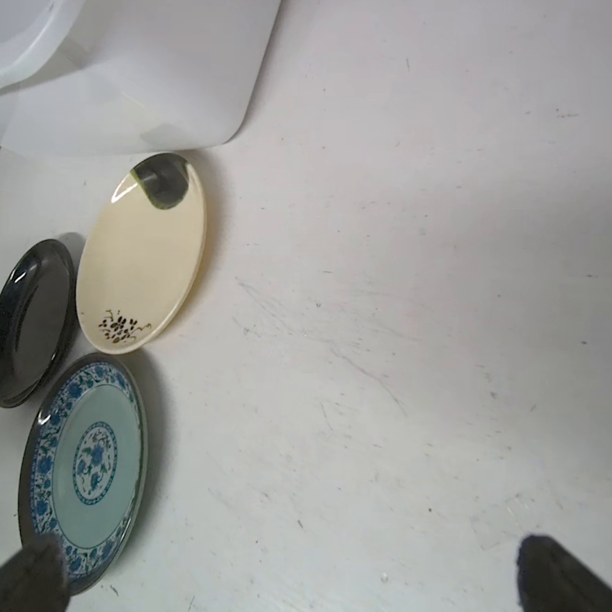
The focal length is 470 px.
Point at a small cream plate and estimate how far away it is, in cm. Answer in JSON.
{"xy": [146, 241], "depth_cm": 38.1}
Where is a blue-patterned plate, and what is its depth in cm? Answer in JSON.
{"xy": [85, 456], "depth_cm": 35.4}
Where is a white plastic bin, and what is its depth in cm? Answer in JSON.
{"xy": [90, 30], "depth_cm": 24.1}
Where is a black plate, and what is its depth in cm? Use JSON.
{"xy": [35, 320], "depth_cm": 45.5}
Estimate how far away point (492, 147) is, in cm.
22.9
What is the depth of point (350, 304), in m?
0.253
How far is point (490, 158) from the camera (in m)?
0.228
